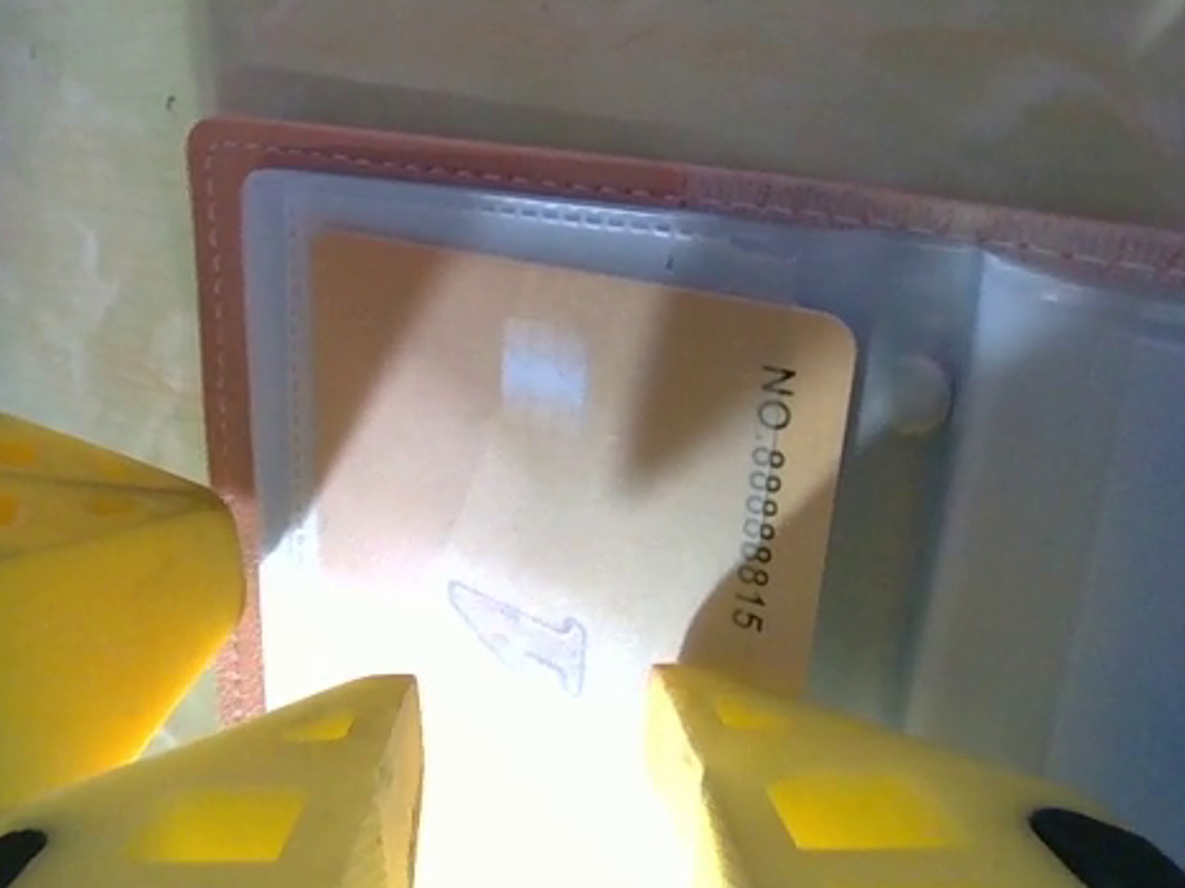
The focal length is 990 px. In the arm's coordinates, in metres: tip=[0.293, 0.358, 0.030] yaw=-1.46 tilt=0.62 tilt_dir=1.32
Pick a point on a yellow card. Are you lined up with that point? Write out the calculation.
Yellow card: at (563, 428)
Where the gripper would land if lowered vertically: (581, 676)
Offset right in the picture ≈ -0.001 m
Offset up in the picture ≈ 0.026 m
Picture right, in the arm's axes = (cos(yaw), sin(yaw)) = (cos(-1.46), sin(-1.46)) = (0.111, -0.994)
Picture up, in the arm's axes = (-sin(yaw), cos(yaw)) = (0.994, 0.111)
Move = offset right × picture right + offset up × picture up = -0.001 × (0.111, -0.994) + 0.026 × (0.994, 0.111) = (0.026, 0.004) m
Target = tip + move = (0.293, 0.358) + (0.026, 0.004) = (0.319, 0.362) m
Distance to move = √(0.026² + 0.004²) = 0.026 m
Lined up (within 0.02 m)? 0.026 ≥ 0.02, so no
